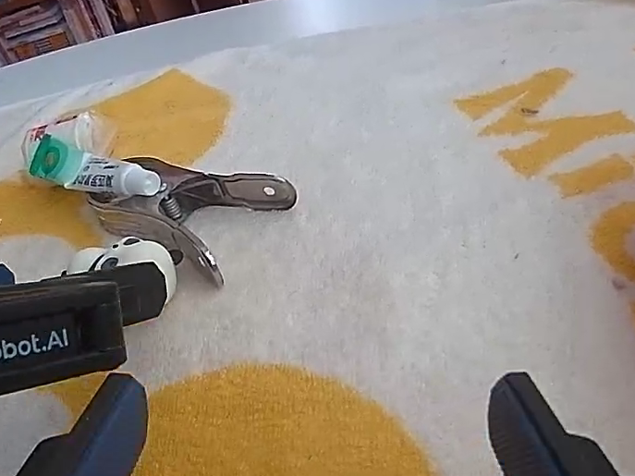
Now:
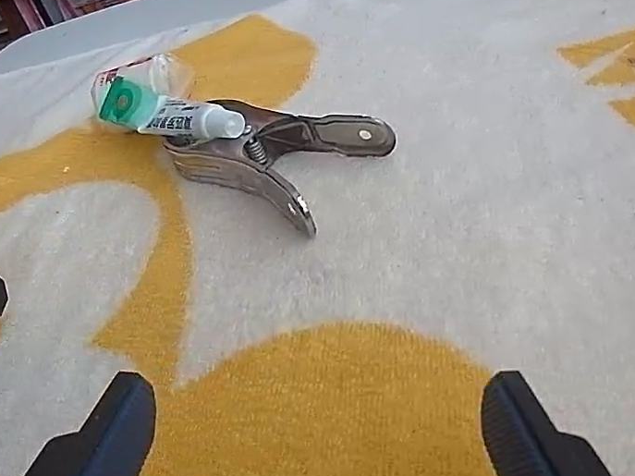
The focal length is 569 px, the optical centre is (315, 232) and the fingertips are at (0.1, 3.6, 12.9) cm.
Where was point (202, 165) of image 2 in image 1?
[123, 220]
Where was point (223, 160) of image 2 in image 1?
[141, 216]
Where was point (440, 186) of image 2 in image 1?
[337, 237]
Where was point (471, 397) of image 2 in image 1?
[361, 428]
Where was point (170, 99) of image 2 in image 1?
[93, 156]
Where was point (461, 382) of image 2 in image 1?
[351, 415]
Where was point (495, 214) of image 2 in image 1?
[386, 262]
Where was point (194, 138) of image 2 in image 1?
[115, 195]
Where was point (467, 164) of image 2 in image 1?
[363, 216]
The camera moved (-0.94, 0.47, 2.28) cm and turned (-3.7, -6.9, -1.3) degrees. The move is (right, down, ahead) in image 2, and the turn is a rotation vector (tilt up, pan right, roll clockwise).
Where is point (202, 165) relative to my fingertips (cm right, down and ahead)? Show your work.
Match in image 1: (123, 220)
Lens distortion: small
With the camera's turn undone = (123, 220) rotated by (3.7, 6.9, 1.3) degrees = (197, 181)
Parallax in y = 181 - 165 = 16 px
Pixels from centre = 181 - 232 = -51 px
Depth = (focal length * move down - pixels from centre * move ahead) / parallax = (569 * 0.47 - (-51) * 2.28) / 16 = (267.43 - (-116.28)) / 16 = 383.71 / 16 = 24.0 cm
Right of the camera = (x - centre x) * depth / focal length = (202 - 315) * 24.0 / 569 = -4.8 cm
Down from the camera = (y - centre y) * depth / focal length = (165 - 232) * 24.0 / 569 = -2.8 cm
From the fingertips = (right, down, depth) - fingertips = (-4.8, -2.8, 24.0) - (0.1, 3.6, 12.9) = (-4.9, -6.4, 11.1) cm
If I closed now, would that point be between the fingertips? no
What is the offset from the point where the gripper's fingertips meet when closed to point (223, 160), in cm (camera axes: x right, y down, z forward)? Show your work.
Match in image 1: (141, 216)
Lens distortion: small
With the camera's turn undone = (141, 216) rotated by (3.7, 6.9, 1.3) degrees = (214, 177)
Parallax in y = 177 - 160 = 17 px
Pixels from centre = 177 - 232 = -55 px
Depth = (focal length * move down - pixels from centre * move ahead) / parallax = (569 * 0.47 - (-55) * 2.28) / 17 = (267.43 - (-125.4)) / 17 = 392.83 / 17 = 23.1 cm
Right of the camera = (x - centre x) * depth / focal length = (223 - 315) * 23.1 / 569 = -3.7 cm
Down from the camera = (y - centre y) * depth / focal length = (160 - 232) * 23.1 / 569 = -2.9 cm
From the fingertips = (right, down, depth) - fingertips = (-3.7, -2.9, 23.1) - (0.1, 3.6, 12.9) = (-3.8, -6.5, 10.2) cm
If I closed now, would that point be between the fingertips? no
